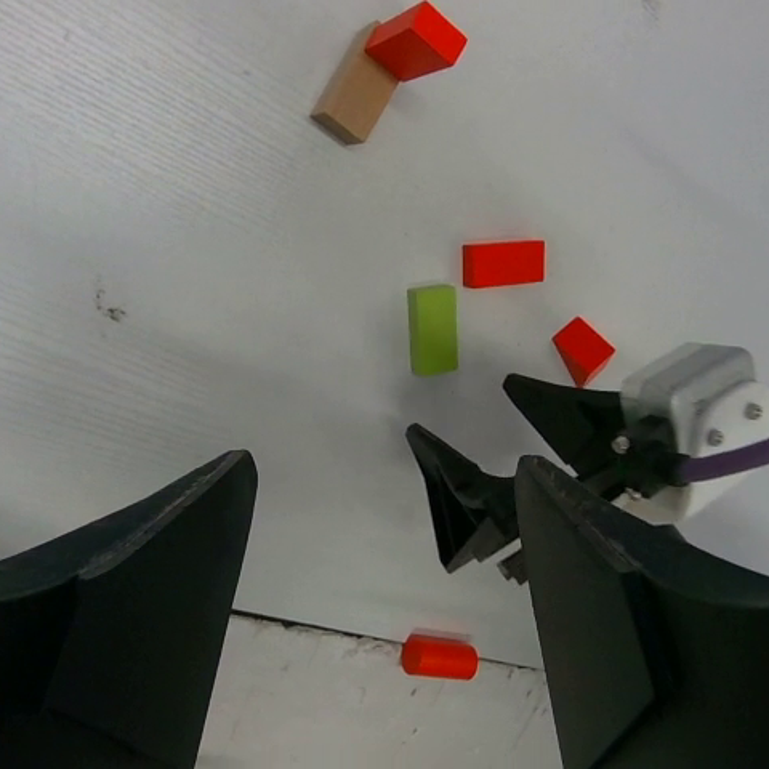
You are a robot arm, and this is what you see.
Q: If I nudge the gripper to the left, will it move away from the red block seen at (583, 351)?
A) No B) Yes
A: B)
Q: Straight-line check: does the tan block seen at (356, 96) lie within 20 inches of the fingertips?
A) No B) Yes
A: B)
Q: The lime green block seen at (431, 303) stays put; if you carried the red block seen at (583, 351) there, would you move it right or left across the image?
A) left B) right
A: A)
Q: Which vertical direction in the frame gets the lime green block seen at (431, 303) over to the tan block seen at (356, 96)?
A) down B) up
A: B)
